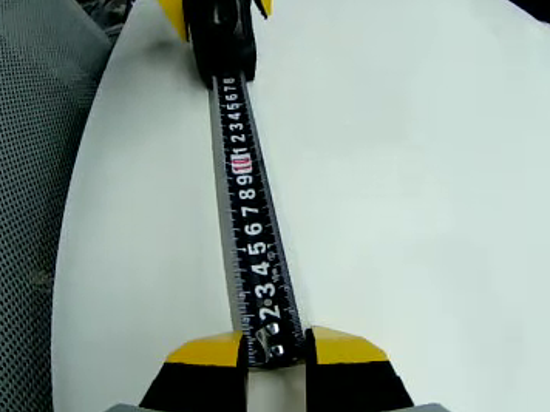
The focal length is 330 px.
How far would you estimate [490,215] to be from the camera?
0.516ft

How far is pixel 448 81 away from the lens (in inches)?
8.77

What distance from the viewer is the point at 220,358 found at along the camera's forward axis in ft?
0.29

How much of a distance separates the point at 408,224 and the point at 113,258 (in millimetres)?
154

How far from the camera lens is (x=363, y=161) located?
0.18 meters

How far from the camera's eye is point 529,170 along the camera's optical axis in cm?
17.1

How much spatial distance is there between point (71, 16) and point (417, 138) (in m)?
0.34

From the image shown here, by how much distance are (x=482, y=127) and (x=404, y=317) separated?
14.9cm

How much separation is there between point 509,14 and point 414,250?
415 mm

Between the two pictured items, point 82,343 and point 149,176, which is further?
point 149,176

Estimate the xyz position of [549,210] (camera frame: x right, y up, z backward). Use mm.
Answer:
(173, -7, -154)

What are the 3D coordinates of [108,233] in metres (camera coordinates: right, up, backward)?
(-0.092, -0.017, -0.166)

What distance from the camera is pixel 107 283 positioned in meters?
0.15

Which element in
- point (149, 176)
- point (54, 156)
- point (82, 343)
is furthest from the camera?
point (54, 156)

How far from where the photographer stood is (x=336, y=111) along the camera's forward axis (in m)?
0.21

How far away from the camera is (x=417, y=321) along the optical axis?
5.21 inches

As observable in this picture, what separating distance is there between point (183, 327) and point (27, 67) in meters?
0.23

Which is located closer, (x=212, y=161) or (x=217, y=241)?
(x=217, y=241)

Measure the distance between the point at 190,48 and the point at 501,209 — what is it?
27.5 cm

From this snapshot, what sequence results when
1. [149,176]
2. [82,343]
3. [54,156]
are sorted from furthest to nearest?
1. [54,156]
2. [149,176]
3. [82,343]

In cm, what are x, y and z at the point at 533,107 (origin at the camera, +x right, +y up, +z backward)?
(22.0, 7.8, -20.5)

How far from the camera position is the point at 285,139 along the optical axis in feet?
0.64

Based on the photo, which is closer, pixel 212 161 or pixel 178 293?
pixel 178 293
